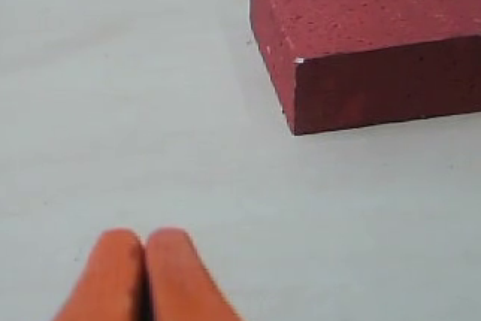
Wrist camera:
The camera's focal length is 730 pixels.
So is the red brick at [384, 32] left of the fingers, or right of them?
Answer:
right
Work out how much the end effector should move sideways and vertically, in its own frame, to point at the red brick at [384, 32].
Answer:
right 130 mm, down 35 mm
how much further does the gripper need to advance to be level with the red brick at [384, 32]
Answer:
274 mm
